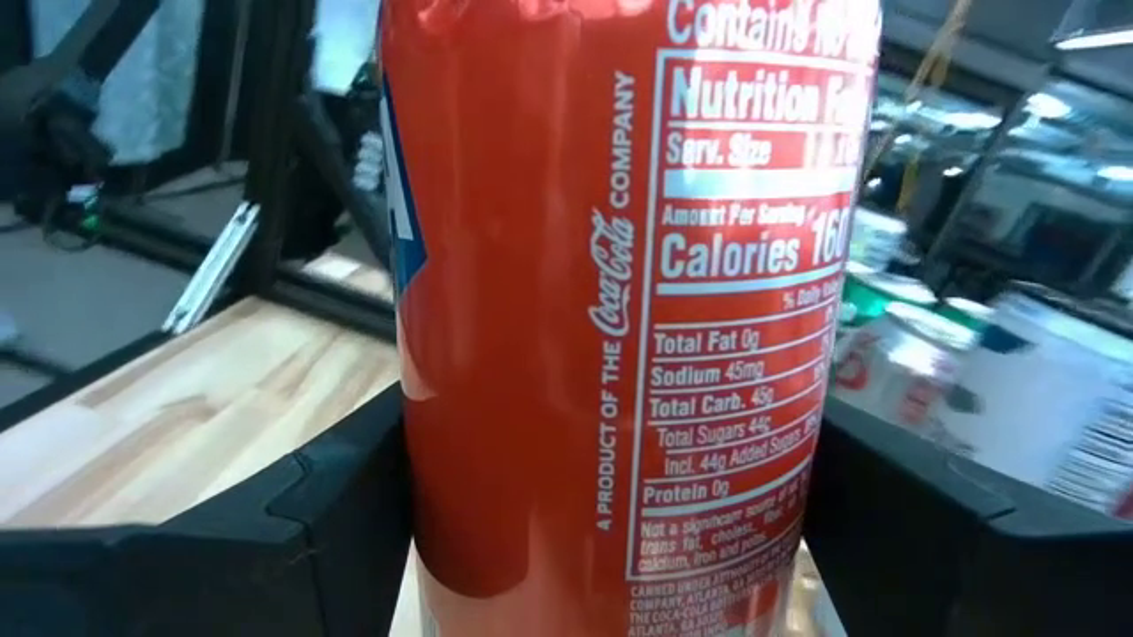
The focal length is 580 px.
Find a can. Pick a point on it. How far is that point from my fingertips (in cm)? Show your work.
Where the fingertips would meet: at (618, 411), depth ~ 10.9 cm
Can: at (627, 133), depth ~ 5.6 cm
Forward = object depth - fingertip depth = 5.6 - 10.9 = -5.3 cm
Right of the fingertips ~ -0.4 cm
Down from the fingertips ~ -3.6 cm
Straight-line distance = sqrt(forward**2 + right**2 + down**2) = sqrt((-5.3)**2 + (-0.4)**2 + (-3.6)**2) = 6.4 cm
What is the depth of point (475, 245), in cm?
6.3
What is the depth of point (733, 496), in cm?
7.0
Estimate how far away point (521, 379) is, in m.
0.065
